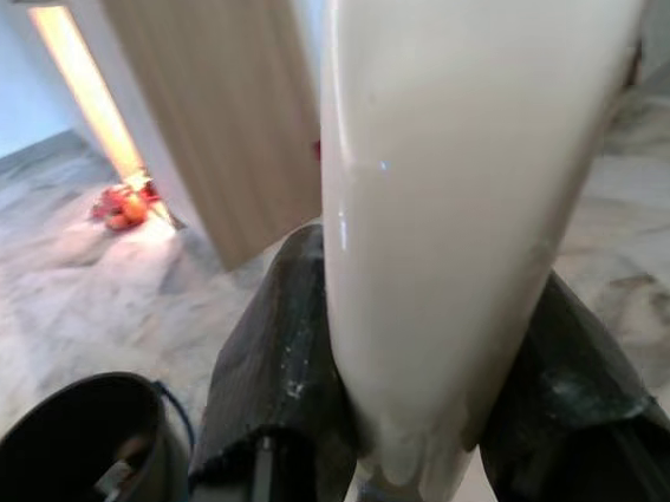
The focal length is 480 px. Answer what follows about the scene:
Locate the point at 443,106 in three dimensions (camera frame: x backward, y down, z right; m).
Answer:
(-0.058, -0.018, 0.013)

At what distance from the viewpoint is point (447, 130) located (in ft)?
0.194

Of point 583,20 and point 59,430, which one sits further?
point 59,430

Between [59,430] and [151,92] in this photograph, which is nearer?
[59,430]

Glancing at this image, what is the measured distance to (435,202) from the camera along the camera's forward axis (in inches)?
2.48

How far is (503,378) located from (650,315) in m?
1.087

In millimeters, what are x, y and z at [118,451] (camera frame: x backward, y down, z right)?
(-898, 377, -405)

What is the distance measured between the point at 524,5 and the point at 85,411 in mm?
972

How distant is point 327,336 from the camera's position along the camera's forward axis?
2.38 inches

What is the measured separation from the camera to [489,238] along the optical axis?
0.064 m

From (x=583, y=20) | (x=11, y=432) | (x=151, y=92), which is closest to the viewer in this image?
(x=583, y=20)

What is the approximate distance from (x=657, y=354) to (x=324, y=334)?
1044 millimetres

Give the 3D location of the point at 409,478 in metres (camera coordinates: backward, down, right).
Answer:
(-0.068, 0.033, 0.011)

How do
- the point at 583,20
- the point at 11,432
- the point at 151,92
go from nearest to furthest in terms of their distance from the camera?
the point at 583,20 → the point at 11,432 → the point at 151,92

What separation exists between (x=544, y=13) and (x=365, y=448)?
2.30 inches

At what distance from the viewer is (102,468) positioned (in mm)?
887

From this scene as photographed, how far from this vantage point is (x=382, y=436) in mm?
63

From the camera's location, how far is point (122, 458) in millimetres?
900

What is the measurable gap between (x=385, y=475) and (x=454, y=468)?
0.034ft

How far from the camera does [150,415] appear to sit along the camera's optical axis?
846mm

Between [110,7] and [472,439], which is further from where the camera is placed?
[110,7]

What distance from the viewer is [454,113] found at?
5.8cm

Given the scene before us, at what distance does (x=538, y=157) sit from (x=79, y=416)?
96.8 centimetres
